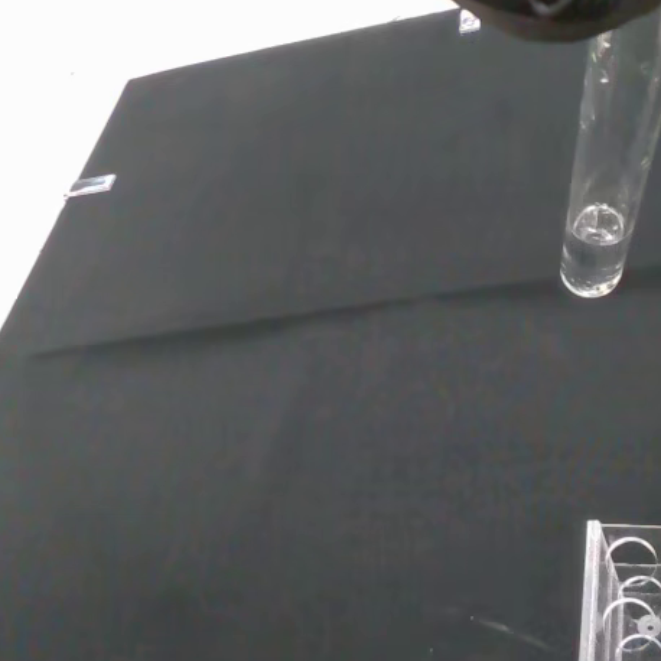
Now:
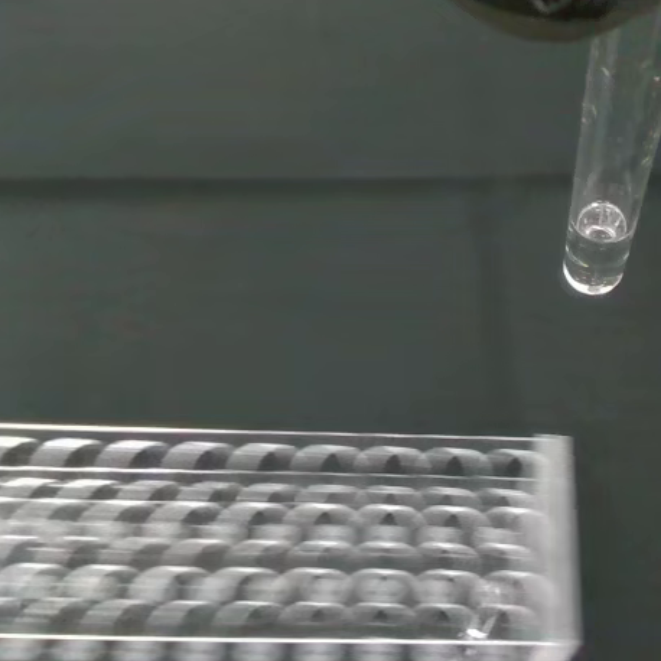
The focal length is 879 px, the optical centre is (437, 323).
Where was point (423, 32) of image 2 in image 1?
out of view
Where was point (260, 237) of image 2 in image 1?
out of view
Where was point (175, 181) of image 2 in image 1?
out of view
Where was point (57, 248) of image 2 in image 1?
[615, 343]
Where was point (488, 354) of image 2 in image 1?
out of view
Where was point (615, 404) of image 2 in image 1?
out of view
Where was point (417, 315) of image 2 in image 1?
out of view
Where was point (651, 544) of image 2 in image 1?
out of view
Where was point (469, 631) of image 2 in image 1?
out of view
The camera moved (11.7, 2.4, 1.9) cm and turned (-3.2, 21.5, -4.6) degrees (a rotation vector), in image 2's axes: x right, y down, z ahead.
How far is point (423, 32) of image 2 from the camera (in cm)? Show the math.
Same point in image 1: out of view, so can't triangulate
Depth by eye: about 61.3 cm
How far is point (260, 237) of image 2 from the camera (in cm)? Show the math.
Same point in image 1: out of view, so can't triangulate
Depth by eye: about 49.5 cm
